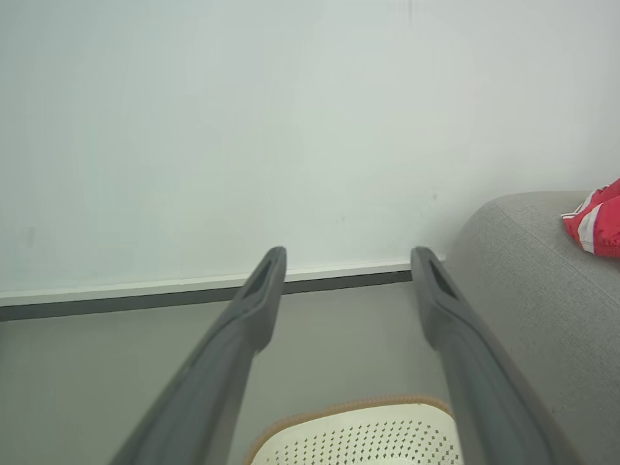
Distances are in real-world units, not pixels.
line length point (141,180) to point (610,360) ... 697 millimeters
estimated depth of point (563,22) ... 497 millimeters
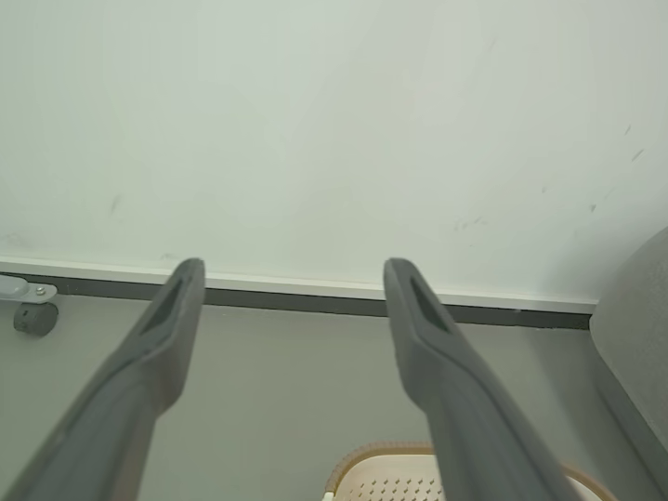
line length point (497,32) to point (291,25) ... 257 millimeters
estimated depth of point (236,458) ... 553 millimeters
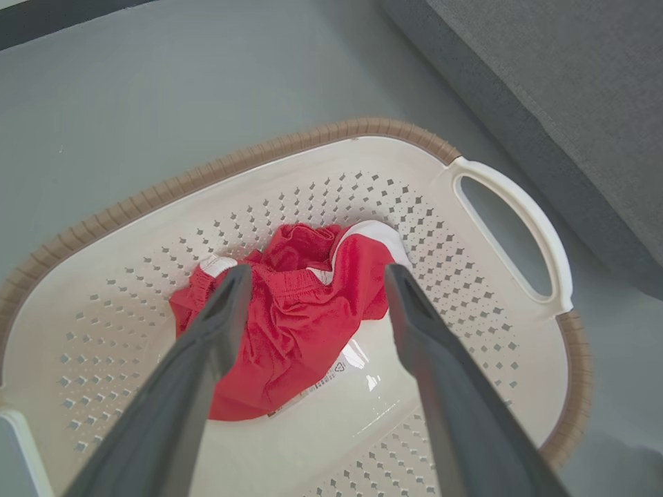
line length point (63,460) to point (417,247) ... 263 millimeters
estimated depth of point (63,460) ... 152 millimeters
